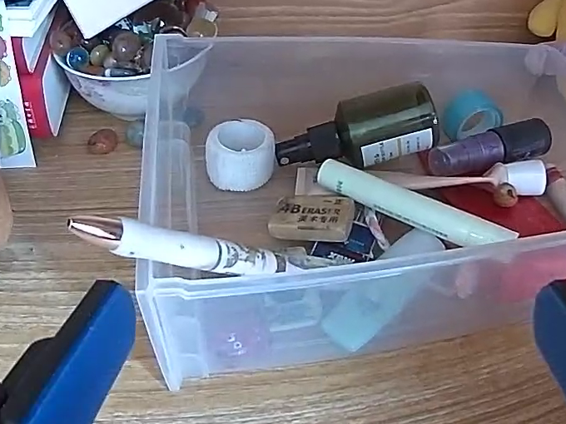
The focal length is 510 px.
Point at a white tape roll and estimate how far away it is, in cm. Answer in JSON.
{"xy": [238, 153], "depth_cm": 27.0}
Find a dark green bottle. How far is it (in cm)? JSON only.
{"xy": [386, 126], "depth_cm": 29.1}
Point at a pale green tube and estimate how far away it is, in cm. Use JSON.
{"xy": [411, 203], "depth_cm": 24.8}
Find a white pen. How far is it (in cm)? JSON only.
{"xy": [170, 243], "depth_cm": 15.1}
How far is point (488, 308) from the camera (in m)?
0.216
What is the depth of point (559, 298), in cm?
9.9
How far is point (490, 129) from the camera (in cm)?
32.4
